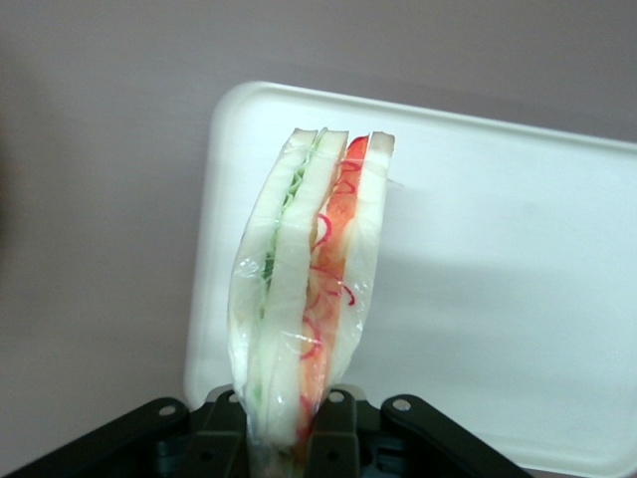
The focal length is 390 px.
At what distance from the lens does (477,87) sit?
28.4 centimetres

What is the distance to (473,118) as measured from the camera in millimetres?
286

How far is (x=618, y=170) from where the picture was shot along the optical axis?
0.953ft

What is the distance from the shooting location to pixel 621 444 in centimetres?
32.3

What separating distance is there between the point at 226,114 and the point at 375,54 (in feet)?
0.390

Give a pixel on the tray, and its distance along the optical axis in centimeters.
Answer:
(518, 250), 30.0 centimeters

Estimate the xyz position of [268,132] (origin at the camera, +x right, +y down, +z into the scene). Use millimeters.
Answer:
(-40, -83, 289)

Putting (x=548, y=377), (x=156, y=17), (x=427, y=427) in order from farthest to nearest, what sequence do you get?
1. (x=548, y=377)
2. (x=156, y=17)
3. (x=427, y=427)

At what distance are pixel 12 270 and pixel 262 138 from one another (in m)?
0.227

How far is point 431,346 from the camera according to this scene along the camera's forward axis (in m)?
0.312

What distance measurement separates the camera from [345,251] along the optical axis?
12.5 centimetres

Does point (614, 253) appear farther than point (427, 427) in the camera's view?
Yes

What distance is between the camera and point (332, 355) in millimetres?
113

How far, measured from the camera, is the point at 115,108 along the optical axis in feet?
0.949

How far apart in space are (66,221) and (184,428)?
0.850ft

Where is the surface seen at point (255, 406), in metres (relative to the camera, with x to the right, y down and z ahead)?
(-0.018, 0.046, 0.108)

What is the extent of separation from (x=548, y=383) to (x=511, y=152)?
0.627 feet

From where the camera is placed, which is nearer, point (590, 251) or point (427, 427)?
point (427, 427)
